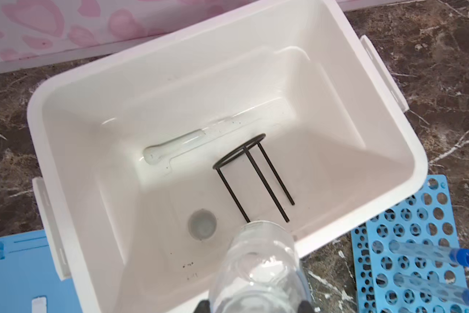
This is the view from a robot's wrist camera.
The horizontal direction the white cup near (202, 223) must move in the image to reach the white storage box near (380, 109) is right.
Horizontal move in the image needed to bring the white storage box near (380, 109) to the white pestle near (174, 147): left.
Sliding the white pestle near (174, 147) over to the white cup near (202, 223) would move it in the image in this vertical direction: down.
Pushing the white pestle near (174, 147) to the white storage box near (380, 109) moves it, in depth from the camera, closer
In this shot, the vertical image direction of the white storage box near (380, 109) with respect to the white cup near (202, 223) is up.
